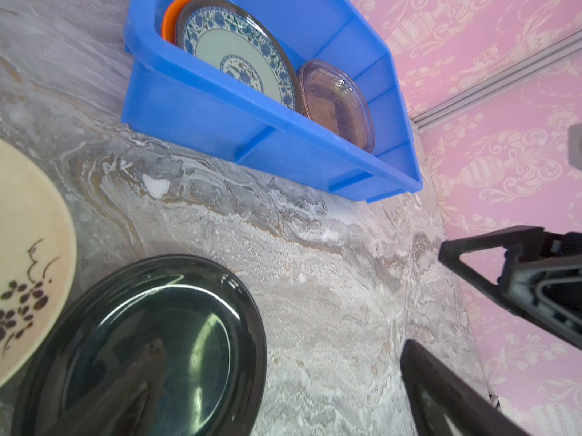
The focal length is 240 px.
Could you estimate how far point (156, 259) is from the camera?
0.17 m

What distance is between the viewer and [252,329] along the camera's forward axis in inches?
8.40

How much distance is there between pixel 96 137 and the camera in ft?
0.59

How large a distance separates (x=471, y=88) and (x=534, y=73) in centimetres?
12.3

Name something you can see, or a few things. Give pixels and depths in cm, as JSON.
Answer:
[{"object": "teal-patterned plate", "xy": [238, 57], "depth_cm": 26.5}, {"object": "brownish translucent plate", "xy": [339, 102], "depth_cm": 40.1}, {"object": "orange plate", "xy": [170, 23], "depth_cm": 20.2}]

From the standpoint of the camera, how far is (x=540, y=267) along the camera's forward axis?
13.0 centimetres

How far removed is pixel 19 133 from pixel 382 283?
43.7 centimetres

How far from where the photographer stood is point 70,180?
0.533 ft

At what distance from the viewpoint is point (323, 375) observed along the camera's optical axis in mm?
274

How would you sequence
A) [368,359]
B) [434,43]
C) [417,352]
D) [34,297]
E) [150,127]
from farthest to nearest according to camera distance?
[434,43] → [368,359] → [150,127] → [34,297] → [417,352]

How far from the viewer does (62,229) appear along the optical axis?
0.468ft

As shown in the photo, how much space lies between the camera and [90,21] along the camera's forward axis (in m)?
0.20

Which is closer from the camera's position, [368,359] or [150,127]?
[150,127]

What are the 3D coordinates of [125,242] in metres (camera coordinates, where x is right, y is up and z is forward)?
(-0.122, -0.017, 0.176)

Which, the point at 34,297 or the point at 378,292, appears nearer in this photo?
the point at 34,297

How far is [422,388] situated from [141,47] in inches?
7.24

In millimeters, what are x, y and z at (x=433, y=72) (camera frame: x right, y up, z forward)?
(358, 345, 627)

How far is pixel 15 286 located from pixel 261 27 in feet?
1.02
